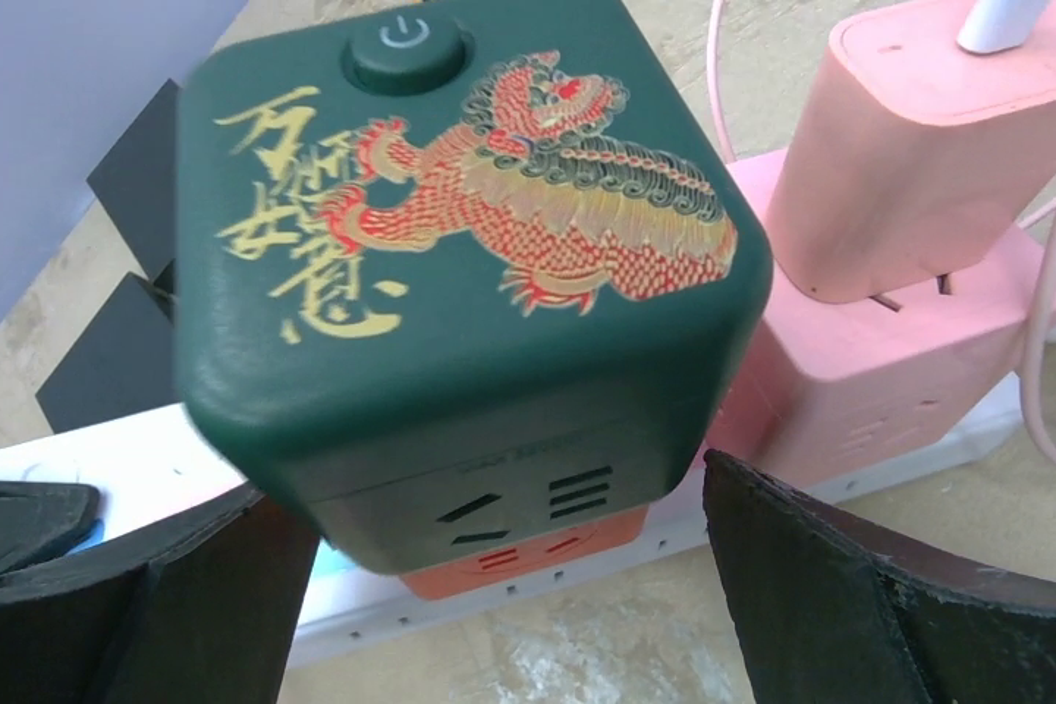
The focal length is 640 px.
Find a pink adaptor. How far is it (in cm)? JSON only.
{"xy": [927, 162], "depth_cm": 9.5}
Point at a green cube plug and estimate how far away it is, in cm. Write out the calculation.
Position in the image: (458, 279)
Opposite edges: (177, 341), (750, 210)
Apparent size = √((750 - 177)² + (341 - 210)²) = 588 px
Actual size ≈ 6.4 cm
Depth = focal length · actual size / apparent size = 640 · 6.4 / 588 = 7.0 cm
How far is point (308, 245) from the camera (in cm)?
7.0
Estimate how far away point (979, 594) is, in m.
0.065
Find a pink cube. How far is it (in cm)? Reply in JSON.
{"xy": [869, 382], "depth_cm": 12.6}
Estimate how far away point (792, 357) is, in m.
0.124
